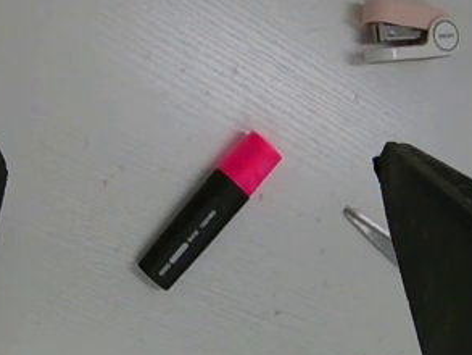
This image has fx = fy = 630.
Determine the length of the mini stapler at (406, 29). I need it in m. Answer in a sentence.
Answer:
The true length of the mini stapler at (406, 29), not its pixel size, is 0.059 metres.
Would you mind estimating how wide the pink cap at (248, 165) is in m? Answer in a sentence.
Answer:
Measured across, the pink cap at (248, 165) comes to 0.027 metres.
Jaw opening for the mini stapler at (406, 29) in m? Answer in a sentence.
Answer:
Side to side, the width of the mini stapler at (406, 29) is about 0.037 metres.
depth of the mini stapler at (406, 29)
I need it in m. Answer in a sentence.
Answer:
The camera is separated from the mini stapler at (406, 29) by 0.414 metres.
